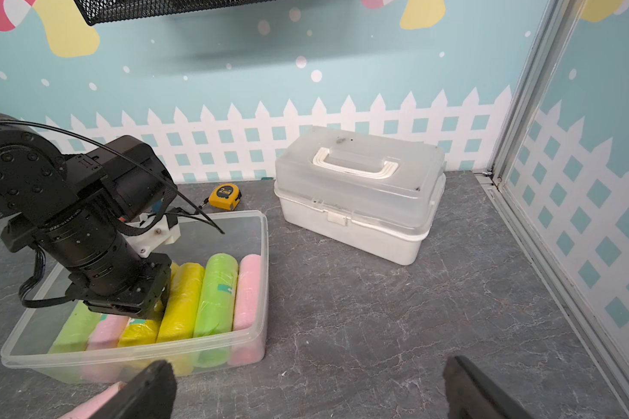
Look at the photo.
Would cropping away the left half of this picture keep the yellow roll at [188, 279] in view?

no

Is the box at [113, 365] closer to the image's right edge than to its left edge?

no

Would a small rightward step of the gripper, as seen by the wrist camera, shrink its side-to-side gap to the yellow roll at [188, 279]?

no

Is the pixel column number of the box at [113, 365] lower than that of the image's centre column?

yes

